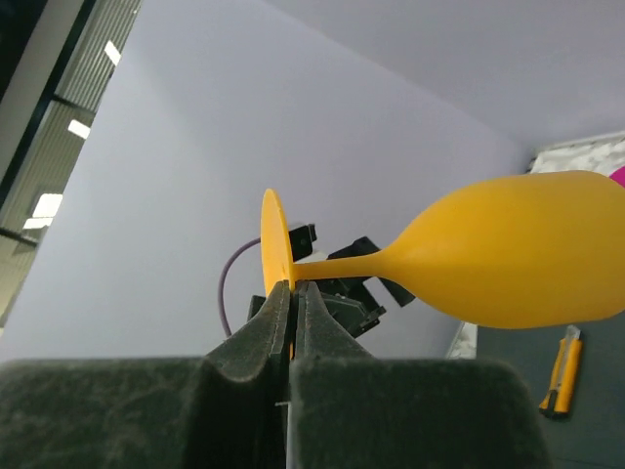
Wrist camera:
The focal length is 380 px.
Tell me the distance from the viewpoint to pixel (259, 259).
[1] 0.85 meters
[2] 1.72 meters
1
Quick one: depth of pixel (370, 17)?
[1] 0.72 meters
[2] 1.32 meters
1
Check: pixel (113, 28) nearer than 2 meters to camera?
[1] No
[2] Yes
1
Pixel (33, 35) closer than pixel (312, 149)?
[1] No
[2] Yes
1
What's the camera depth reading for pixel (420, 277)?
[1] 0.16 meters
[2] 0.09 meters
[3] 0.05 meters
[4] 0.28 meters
1
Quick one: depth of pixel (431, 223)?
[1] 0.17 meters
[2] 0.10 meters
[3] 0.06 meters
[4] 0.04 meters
1
